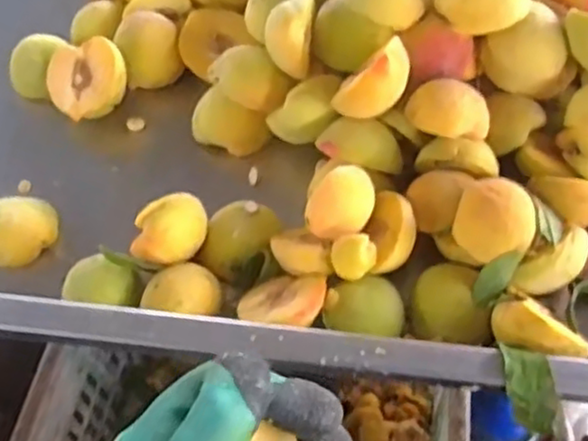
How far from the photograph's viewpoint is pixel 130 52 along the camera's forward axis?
1.994 feet

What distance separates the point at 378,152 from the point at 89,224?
0.743 feet

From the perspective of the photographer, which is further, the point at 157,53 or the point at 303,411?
the point at 157,53

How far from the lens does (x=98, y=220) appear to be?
0.555m

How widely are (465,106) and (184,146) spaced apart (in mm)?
241

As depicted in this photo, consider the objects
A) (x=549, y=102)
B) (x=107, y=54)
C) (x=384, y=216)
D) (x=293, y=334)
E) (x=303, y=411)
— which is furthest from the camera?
(x=107, y=54)

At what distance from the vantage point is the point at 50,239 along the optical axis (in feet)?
1.762

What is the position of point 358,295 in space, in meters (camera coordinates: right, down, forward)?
(0.042, 0.049, 0.458)

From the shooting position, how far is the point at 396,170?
0.521 metres

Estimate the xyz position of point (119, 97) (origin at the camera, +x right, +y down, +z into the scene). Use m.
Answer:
(-0.142, -0.101, 0.595)

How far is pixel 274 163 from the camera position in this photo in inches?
22.59

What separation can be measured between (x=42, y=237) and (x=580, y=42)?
1.369ft

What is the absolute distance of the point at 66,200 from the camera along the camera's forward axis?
56.6 cm

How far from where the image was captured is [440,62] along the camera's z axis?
51.2cm

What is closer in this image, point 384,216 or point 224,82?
point 384,216

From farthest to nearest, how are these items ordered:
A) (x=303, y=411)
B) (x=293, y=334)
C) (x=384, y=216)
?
(x=384, y=216)
(x=293, y=334)
(x=303, y=411)

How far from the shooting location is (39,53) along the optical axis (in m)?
0.612

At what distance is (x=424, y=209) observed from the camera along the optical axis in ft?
1.576

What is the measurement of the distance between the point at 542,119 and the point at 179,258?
0.285 metres

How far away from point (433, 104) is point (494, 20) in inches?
3.01

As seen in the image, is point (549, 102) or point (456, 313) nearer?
point (456, 313)

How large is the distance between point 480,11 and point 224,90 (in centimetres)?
20.5

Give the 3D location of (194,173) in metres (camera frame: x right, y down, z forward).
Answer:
(-0.080, -0.039, 0.582)
